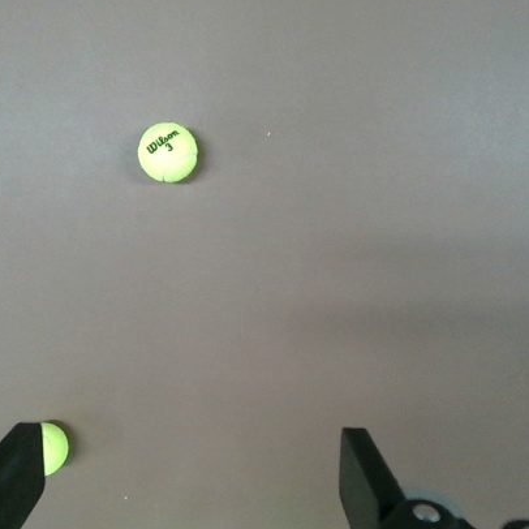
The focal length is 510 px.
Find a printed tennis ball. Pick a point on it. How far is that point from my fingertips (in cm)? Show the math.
Where the fingertips would meet: at (192, 455), depth ≈ 16.4 cm
Printed tennis ball: at (166, 151), depth ≈ 57.1 cm
Ahead = object depth − fingertip depth = 57.1 − 16.4 = 40.7 cm
Right of the fingertips ≈ -5.5 cm
Down from the fingertips ≈ -19.0 cm
Distance = √(ahead² + right² + down²) = √(40.7² + (-5.5)² + (-19.0)²) = 45.3 cm
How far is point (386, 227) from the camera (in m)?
0.63
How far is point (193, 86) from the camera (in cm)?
61.5
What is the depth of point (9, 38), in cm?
61.5
